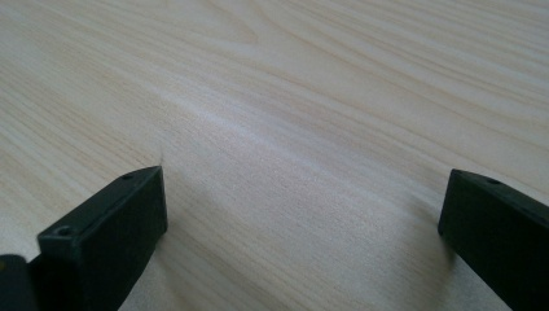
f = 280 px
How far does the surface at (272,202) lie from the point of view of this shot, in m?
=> 0.10 m
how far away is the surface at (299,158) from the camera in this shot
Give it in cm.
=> 11 cm
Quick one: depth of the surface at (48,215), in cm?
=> 10 cm
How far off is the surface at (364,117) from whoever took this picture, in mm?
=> 118 mm
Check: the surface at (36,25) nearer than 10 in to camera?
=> yes
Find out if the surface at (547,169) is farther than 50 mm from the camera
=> yes
